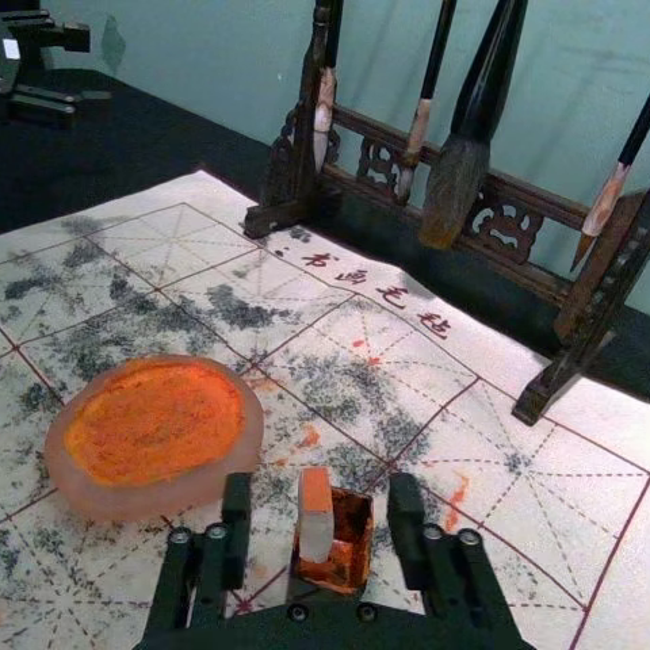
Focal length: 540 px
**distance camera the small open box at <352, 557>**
20.9 centimeters

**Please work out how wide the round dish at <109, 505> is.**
10.3 centimeters

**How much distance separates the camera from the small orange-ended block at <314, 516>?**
14.7 centimeters

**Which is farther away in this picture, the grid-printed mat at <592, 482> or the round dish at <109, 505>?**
The grid-printed mat

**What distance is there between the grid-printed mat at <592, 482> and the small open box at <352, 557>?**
14.3 centimeters

